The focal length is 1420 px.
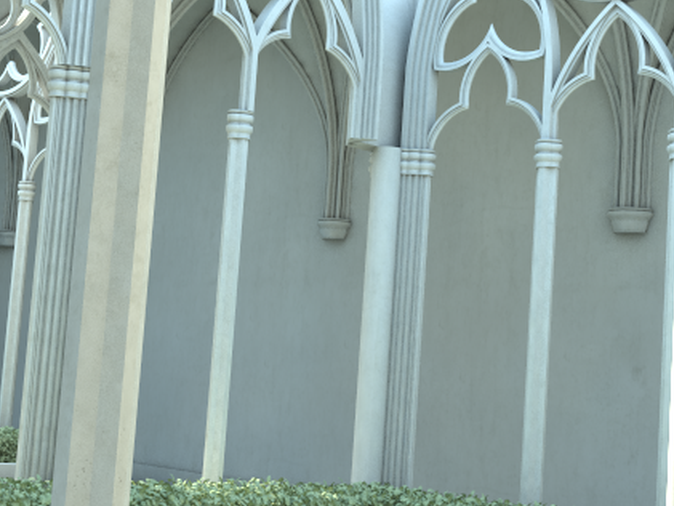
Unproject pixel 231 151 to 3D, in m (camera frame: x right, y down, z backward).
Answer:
(-0.91, -0.88, -12.23)

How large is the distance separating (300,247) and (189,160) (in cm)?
291

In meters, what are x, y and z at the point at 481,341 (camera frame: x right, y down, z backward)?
(1.78, 1.11, -18.21)

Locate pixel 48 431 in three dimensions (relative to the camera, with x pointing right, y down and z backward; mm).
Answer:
(-2179, 1355, -10640)

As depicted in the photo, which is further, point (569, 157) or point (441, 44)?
point (569, 157)

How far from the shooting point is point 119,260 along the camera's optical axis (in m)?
3.25

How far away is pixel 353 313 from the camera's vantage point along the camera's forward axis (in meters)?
19.7

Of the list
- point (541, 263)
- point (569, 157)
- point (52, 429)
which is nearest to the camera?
point (52, 429)

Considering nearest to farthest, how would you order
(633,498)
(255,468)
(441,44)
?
(441,44), (633,498), (255,468)

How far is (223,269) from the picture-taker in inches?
478

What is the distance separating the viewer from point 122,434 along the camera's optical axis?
3222mm

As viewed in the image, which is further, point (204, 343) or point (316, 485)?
point (204, 343)

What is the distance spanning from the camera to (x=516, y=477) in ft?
57.9

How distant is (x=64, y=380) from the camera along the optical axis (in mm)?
3245

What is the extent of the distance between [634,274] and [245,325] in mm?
6391

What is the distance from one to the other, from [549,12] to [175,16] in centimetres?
584

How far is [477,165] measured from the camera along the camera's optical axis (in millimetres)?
18552

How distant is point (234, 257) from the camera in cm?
1215

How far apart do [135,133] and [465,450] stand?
15297mm

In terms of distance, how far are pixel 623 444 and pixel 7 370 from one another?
754 cm

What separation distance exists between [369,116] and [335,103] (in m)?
6.75

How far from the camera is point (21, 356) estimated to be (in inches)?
976
